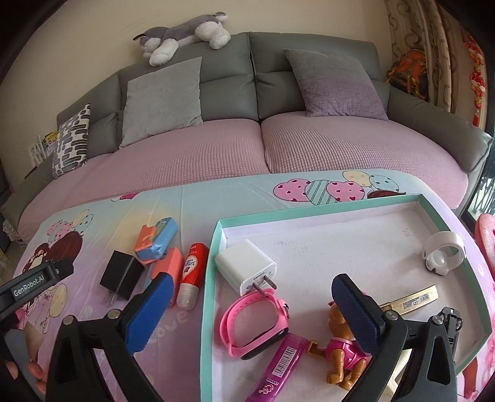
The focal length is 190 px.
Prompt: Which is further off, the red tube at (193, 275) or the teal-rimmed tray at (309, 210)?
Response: Farther: the teal-rimmed tray

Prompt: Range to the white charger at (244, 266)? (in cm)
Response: Depth: 16.3 centimetres.

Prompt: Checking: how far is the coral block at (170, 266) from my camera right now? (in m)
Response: That's 0.188 metres.

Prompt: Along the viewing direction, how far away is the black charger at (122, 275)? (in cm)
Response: Its depth is about 17.4 centimetres.

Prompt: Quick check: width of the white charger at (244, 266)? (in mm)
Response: 52 millimetres

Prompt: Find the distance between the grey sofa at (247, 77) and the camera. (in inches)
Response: 29.1 inches, roughly.

